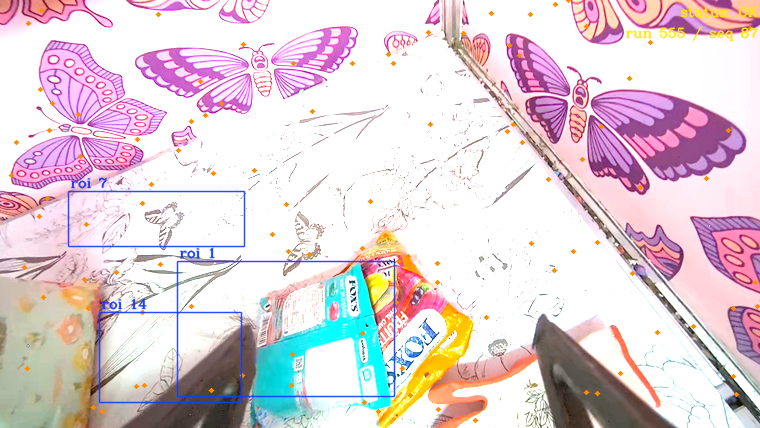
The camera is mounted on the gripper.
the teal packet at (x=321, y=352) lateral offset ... 8 centimeters left
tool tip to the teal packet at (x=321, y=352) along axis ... 13 centimeters
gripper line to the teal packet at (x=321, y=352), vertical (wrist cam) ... 21 centimeters down
